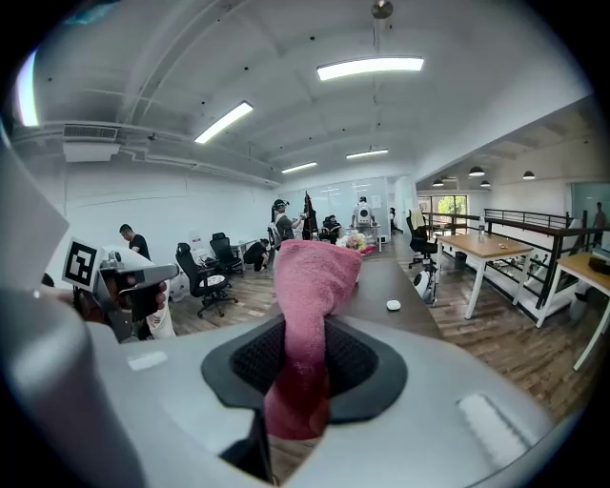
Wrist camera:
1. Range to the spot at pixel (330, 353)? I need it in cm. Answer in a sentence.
In this image, the depth of the spot at pixel (330, 353) is roughly 8.5 cm.
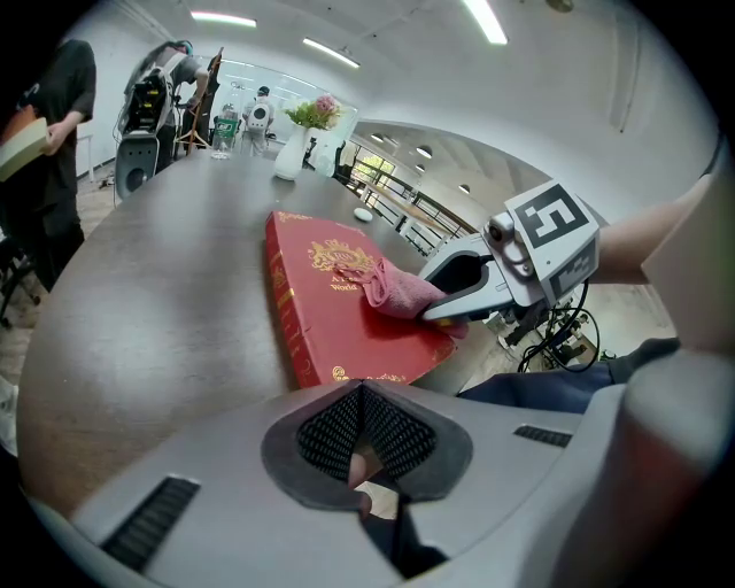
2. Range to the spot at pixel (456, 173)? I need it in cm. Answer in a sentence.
In this image, the depth of the spot at pixel (456, 173) is roughly 389.8 cm.
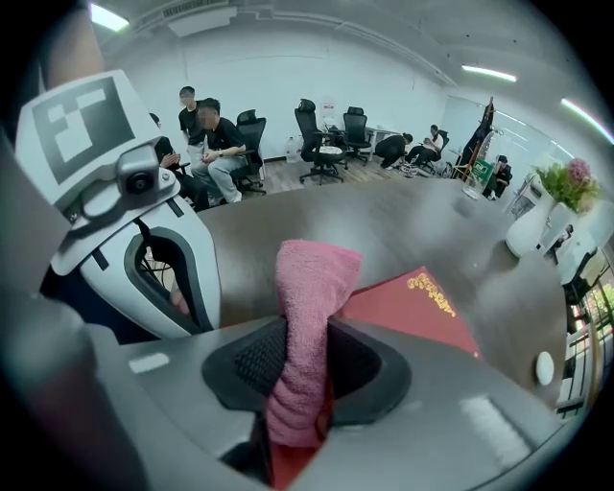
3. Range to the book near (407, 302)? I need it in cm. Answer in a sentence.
In this image, the depth of the book near (407, 302) is roughly 11.2 cm.
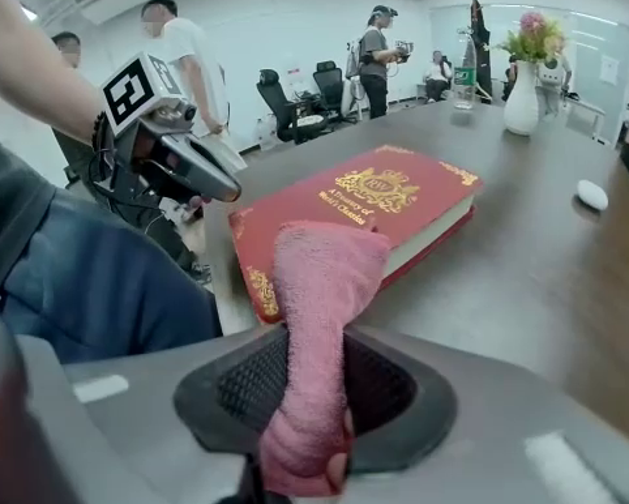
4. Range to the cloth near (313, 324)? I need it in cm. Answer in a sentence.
In this image, the depth of the cloth near (313, 324) is roughly 9.9 cm.
